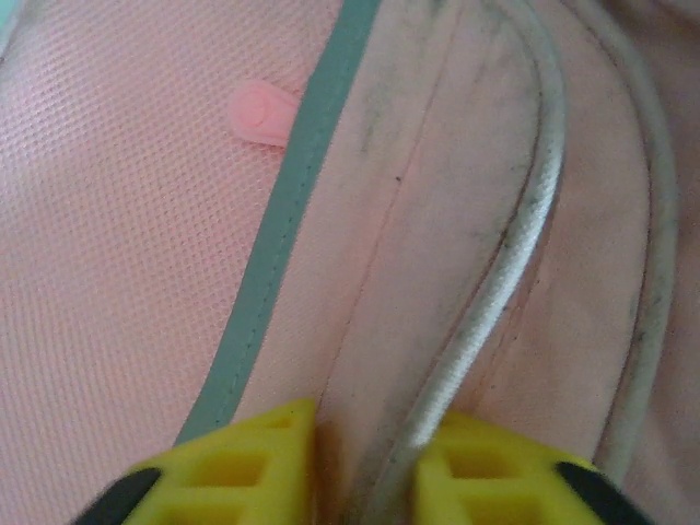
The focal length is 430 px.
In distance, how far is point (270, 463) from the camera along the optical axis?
0.066 m

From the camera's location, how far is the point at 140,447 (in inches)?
4.09

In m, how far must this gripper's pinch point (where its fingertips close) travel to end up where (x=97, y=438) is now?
0.066

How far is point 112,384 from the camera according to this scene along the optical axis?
0.348ft

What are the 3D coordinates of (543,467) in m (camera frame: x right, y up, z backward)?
(0.028, -0.030, -0.062)

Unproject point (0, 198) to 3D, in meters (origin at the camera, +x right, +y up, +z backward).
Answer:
(-0.083, 0.015, -0.101)

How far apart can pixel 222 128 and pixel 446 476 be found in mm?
91

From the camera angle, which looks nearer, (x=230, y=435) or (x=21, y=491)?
(x=230, y=435)

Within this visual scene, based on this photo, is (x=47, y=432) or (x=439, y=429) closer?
(x=439, y=429)

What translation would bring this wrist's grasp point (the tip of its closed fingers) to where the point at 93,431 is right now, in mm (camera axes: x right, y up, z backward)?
(-65, -8, -12)

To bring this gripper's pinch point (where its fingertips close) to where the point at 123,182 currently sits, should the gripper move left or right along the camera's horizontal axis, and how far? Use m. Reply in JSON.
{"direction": "left", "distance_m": 0.058}

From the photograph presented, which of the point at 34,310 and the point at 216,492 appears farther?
the point at 34,310

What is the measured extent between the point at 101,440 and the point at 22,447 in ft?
0.057

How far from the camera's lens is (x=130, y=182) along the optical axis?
10.6 cm

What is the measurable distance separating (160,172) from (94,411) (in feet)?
0.202

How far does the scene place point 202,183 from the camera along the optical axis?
0.348ft

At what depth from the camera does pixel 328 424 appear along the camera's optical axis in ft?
0.275

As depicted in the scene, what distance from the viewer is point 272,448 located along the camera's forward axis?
70 millimetres

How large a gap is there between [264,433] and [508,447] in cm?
4.1

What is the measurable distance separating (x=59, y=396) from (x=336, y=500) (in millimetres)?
76

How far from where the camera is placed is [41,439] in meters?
0.103

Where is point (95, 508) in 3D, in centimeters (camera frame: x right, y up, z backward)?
(-3.3, -3.2, -5.5)

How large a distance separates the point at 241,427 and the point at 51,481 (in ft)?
0.211

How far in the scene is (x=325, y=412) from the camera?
0.282ft
